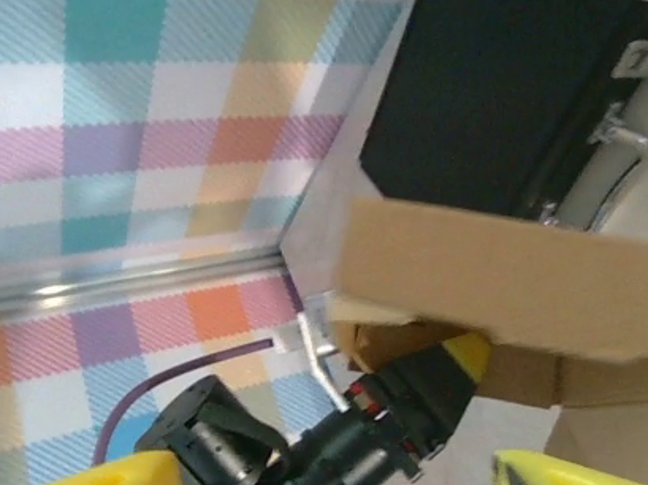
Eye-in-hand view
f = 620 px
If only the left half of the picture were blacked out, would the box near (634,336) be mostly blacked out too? no
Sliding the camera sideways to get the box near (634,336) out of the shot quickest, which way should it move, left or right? left
